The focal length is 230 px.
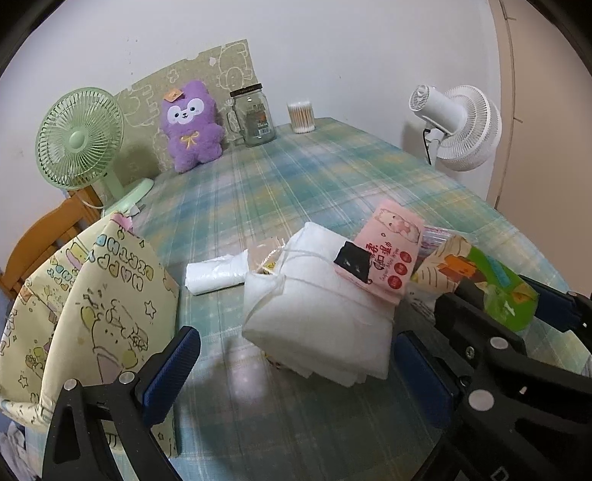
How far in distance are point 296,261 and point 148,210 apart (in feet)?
1.271

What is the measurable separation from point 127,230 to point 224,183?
0.784 ft

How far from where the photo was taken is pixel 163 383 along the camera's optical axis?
0.065 meters

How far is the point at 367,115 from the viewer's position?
0.626 metres

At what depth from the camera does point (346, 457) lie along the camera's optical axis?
8.0cm

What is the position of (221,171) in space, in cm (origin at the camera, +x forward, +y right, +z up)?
(41.6, -14.0, 13.2)

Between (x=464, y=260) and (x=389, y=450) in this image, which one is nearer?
(x=389, y=450)

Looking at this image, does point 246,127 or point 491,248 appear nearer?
point 491,248

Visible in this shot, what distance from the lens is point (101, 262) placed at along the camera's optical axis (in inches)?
4.01

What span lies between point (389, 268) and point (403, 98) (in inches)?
29.48

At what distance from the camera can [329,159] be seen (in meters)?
0.348

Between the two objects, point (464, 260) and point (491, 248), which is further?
point (491, 248)

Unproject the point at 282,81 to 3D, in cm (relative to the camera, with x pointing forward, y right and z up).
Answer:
(51.7, -3.5, 42.4)

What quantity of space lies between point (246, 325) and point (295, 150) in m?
0.371

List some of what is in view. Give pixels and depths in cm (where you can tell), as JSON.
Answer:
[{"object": "pink pack", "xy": [388, 254], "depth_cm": 13.1}, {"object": "green fan", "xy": [80, 140]}, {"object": "yellow cartoon-print fabric bag", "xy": [84, 308]}, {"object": "white fan", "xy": [460, 125], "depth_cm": 47.7}, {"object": "purple plush", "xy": [190, 125], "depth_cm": 44.0}, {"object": "rolled plastic bag", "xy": [213, 275], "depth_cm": 18.4}]

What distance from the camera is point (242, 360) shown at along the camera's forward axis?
13.8 centimetres

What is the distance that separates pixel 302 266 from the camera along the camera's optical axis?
0.115m

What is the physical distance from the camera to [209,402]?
4.60 inches
